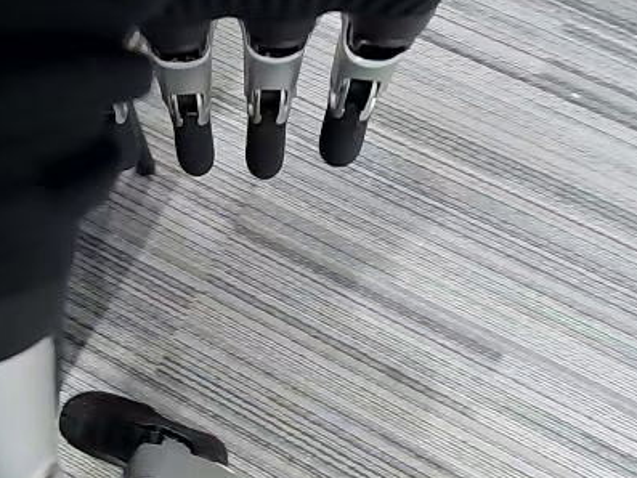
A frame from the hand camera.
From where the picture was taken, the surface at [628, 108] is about 674 mm away.
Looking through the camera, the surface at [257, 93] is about 179 mm away.
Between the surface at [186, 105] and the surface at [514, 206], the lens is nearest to the surface at [186, 105].
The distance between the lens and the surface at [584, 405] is 569 mm.
